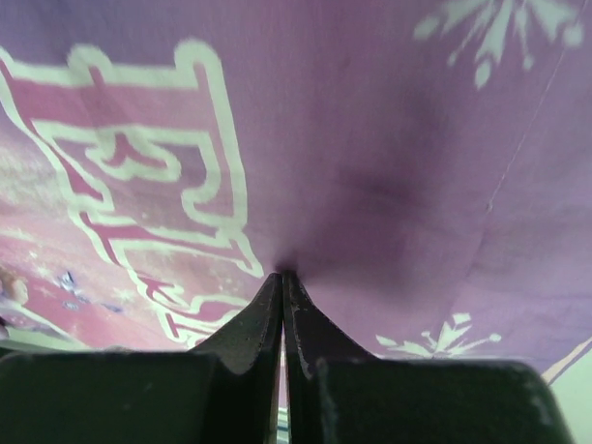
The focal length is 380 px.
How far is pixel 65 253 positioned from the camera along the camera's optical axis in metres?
0.190

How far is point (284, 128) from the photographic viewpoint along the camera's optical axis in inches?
4.06

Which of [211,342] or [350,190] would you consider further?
[350,190]

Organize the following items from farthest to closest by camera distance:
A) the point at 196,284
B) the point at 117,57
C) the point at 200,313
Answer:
the point at 200,313
the point at 196,284
the point at 117,57

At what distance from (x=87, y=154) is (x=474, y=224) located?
13.0 cm

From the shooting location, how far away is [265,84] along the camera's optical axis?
0.095 metres

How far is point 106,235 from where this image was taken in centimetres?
16.5

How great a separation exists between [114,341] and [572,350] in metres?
0.281

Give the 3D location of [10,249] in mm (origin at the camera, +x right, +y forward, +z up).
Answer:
(-157, 204, -15)

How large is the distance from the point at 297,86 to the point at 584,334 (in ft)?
0.445

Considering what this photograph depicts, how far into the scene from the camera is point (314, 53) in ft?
0.283

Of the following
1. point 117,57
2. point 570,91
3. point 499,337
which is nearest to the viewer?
point 570,91

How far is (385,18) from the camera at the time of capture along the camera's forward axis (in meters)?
0.078

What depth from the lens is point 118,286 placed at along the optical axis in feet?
0.669

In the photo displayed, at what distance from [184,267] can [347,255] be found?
0.254 ft

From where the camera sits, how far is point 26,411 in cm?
3.0

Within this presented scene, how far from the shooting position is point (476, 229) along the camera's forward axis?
0.114 meters

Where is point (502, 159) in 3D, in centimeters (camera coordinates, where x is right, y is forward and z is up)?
(5.2, 9.5, 1.6)

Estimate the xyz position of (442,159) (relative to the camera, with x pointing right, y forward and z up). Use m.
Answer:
(0.038, 0.099, 0.016)

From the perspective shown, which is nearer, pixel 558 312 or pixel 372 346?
pixel 558 312

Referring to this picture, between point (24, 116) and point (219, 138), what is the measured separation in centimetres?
7.0

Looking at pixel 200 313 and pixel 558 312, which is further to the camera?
pixel 200 313

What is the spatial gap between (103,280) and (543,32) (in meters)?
0.209
